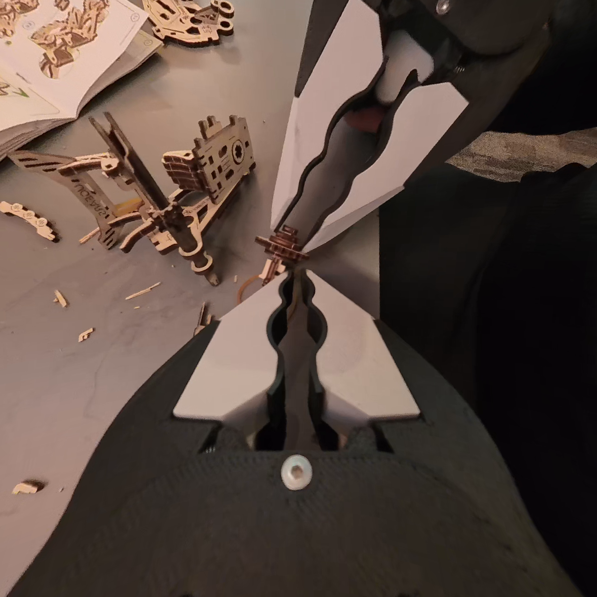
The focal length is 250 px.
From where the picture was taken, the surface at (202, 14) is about 7.8 inches away.
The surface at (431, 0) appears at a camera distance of 3.8 inches.
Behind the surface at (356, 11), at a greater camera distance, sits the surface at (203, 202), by 2.0 inches.
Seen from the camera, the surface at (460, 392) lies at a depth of 6.4 inches.
